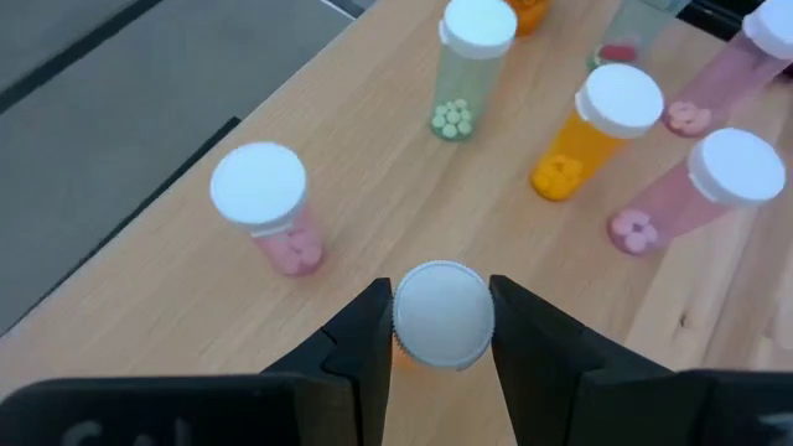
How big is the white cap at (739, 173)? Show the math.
Real size ≈ 2.5 cm
Opposite edges: (705, 139), (766, 200)
Apparent size = √((766 - 705)² + (200 - 139)²) = 86 px
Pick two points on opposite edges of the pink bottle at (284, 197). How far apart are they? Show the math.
Real size ≈ 2.2 cm
Opposite edges: (250, 232), (306, 176)
Apparent size = √((306 - 250)² + (232 - 176)²) = 79 px
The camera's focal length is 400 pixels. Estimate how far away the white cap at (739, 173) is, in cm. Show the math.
Depth = focal length × real size / apparent size = 400 × 2.5 / 86 = 11.6 cm
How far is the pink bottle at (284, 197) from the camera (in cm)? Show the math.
Depth = focal length × real size / apparent size = 400 × 2.2 / 79 = 11.1 cm
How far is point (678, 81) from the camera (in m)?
0.207
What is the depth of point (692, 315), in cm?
16.6
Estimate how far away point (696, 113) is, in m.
0.195
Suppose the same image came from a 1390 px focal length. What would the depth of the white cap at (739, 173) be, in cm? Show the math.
Depth = focal length × real size / apparent size = 1390 × 2.5 / 86 = 40.4 cm
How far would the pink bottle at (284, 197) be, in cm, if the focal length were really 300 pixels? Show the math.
Depth = focal length × real size / apparent size = 300 × 2.2 / 79 = 8.4 cm
